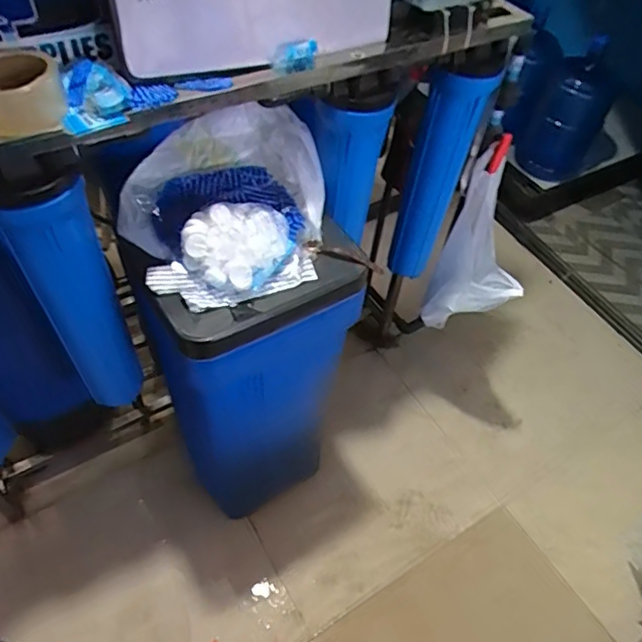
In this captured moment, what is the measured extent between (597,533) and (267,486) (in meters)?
0.869

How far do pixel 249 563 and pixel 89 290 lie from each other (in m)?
0.782

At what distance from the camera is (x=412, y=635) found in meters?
1.261

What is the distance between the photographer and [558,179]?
2.055 metres

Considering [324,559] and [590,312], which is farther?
[590,312]

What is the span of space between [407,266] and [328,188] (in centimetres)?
43.3

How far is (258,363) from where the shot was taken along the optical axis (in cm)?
86.9

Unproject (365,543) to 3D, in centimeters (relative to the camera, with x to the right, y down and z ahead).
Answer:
(11.2, 56.3, 135.3)

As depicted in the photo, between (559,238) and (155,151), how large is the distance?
174.1 centimetres

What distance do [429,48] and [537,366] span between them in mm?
1176

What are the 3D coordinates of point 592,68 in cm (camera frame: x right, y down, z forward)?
(91.6, -85.3, 180.7)

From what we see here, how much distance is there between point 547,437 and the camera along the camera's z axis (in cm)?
157.9

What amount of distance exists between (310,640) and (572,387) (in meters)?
1.058

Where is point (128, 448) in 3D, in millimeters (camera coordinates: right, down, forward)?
(-528, 351, 1471)

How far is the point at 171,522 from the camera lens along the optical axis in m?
1.355

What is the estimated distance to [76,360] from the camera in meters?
0.975

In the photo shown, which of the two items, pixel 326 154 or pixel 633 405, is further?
pixel 633 405

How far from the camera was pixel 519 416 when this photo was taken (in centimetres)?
160.4

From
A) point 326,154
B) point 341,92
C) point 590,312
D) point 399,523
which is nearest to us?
point 341,92

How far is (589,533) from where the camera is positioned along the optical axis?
1391 millimetres

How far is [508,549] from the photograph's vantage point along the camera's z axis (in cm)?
135.0

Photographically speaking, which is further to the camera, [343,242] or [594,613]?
[594,613]

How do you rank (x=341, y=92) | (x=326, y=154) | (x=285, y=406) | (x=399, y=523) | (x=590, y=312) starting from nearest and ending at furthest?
(x=341, y=92) → (x=326, y=154) → (x=285, y=406) → (x=399, y=523) → (x=590, y=312)
